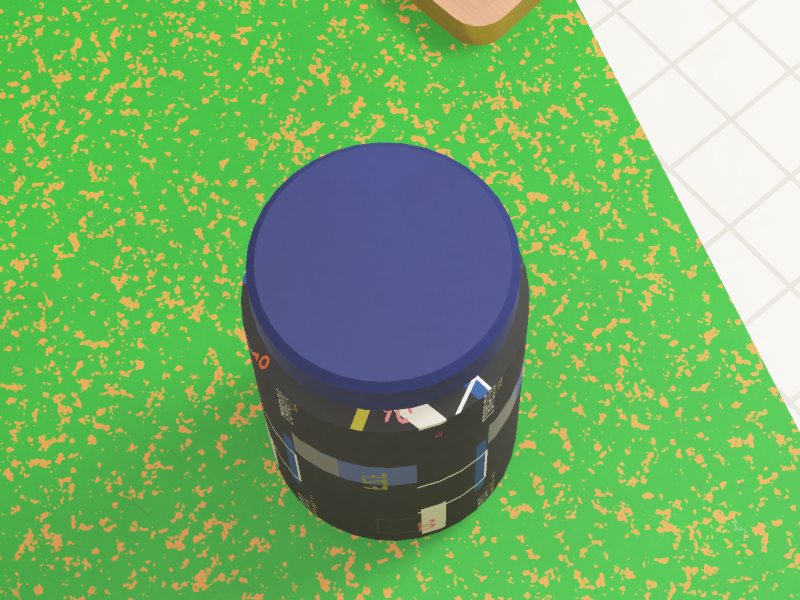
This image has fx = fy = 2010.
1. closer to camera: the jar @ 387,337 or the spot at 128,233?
The jar @ 387,337 is nearer the lens.
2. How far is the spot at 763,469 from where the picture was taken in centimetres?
54.6 centimeters from the camera.
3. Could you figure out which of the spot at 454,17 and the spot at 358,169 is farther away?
Farther: the spot at 454,17
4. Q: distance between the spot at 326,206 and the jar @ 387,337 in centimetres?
Estimated: 3.5 centimeters.
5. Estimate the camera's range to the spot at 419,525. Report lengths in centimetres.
Around 52.4 centimeters.
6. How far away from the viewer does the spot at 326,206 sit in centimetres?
That's 45.6 centimeters.
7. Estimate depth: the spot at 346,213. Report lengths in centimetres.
It's 45.5 centimeters away.
